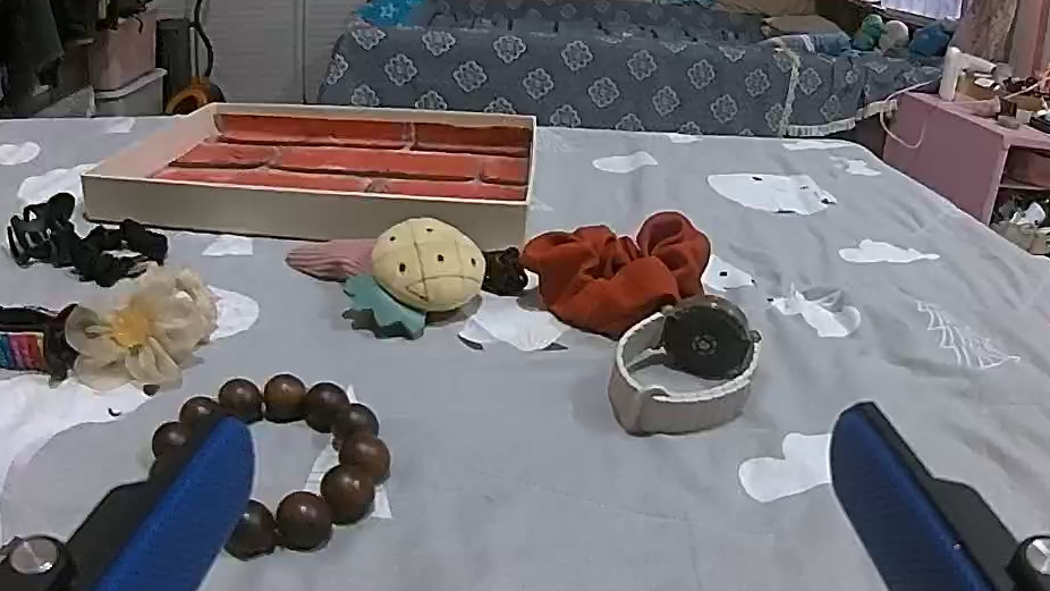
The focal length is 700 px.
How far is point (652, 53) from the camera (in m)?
1.863
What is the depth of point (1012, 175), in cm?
167.1
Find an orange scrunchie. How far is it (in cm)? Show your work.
Pixel: (615, 270)
Edges: (537, 293), (709, 262)
Span in pixels = sqrt((709 - 537)^2 + (293 - 262)^2) = 175 px
Actual span ≈ 9.5 cm
Depth = focal length * actual span / span in pixels = 700 * 9.5 / 175 = 38.0 cm
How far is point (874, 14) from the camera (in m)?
3.154
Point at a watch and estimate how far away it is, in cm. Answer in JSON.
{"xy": [684, 368], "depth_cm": 33.2}
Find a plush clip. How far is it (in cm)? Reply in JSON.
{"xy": [424, 270], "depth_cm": 35.6}
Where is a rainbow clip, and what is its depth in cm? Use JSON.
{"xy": [9, 345], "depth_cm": 26.8}
